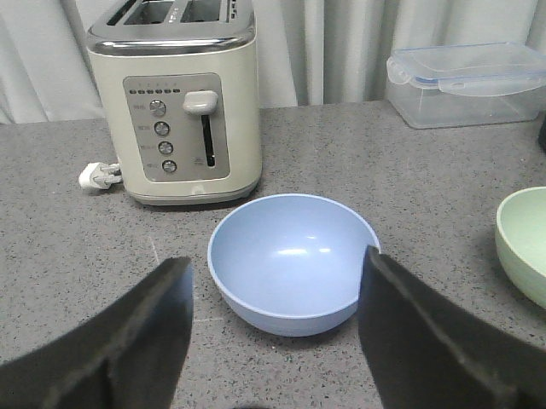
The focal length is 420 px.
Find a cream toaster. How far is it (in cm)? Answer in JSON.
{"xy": [173, 61], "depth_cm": 34.9}
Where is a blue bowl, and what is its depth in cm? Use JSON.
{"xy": [287, 251], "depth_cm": 38.2}
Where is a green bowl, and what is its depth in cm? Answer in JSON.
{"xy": [520, 232], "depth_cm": 37.7}
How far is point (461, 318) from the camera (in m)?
0.080
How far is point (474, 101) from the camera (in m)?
0.559
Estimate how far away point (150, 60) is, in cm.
34.8
